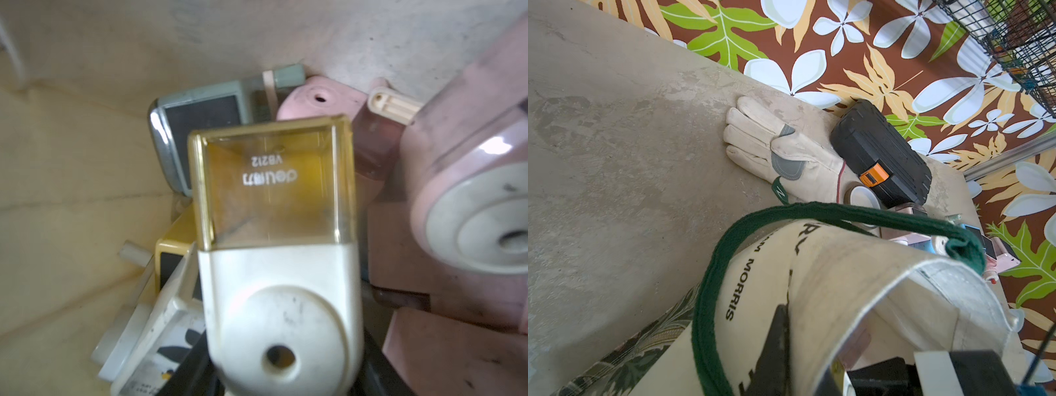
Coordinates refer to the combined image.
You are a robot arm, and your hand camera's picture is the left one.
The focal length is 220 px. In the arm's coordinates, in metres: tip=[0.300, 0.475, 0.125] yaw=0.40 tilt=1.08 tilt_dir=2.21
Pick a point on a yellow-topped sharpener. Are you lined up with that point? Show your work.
Yellow-topped sharpener: pixel (275, 240)
Going straight down, the gripper lands at: (283, 324)
Offset right in the picture ≈ 0.017 m (measured parallel to the ground, though from here the point appears left of the landing spot)
Offset up in the picture ≈ 0.015 m
Picture right, in the arm's axes = (cos(yaw), sin(yaw)) = (cos(0.40), sin(0.40)) = (0.921, 0.389)
Picture up, in the arm's axes = (-sin(yaw), cos(yaw)) = (-0.389, 0.921)
Move = offset right × picture right + offset up × picture up = 0.017 × (0.921, 0.389) + 0.015 × (-0.389, 0.921) = (0.010, 0.020) m
Target = tip + move = (0.300, 0.475) + (0.010, 0.020) = (0.310, 0.495) m
Length of the move = √(0.010² + 0.020²) = 0.022 m
Lined up (within 0.02 m)? 0.022 ≥ 0.02, so no
